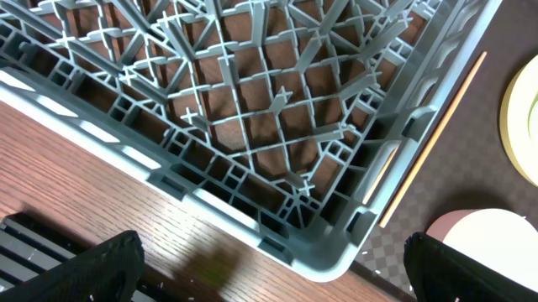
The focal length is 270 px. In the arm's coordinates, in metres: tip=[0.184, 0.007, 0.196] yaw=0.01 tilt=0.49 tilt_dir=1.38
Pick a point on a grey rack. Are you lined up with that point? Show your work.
Grey rack: at (294, 214)
Where the gripper would land: (250, 187)
Gap right in the picture ~ 0.046 m
Gap up in the picture ~ -0.028 m
Picture right, in the arm's axes = (cos(yaw), sin(yaw)) = (cos(0.01), sin(0.01)) = (1.000, 0.010)
Picture up, in the arm's axes = (-sin(yaw), cos(yaw)) = (-0.010, 1.000)
Move = gap right * picture right + gap up * picture up = 0.046 * (1.000, 0.010) + (-0.028) * (-0.010, 1.000) = (0.046, -0.028) m
Target = tip + move = (0.184, 0.007) + (0.046, -0.028) = (0.230, -0.021) m
Length of the move = sqrt(0.046**2 + (-0.028)**2) = 0.054 m
Lined up (within 0.02 m)? 0.054 >= 0.02, so no
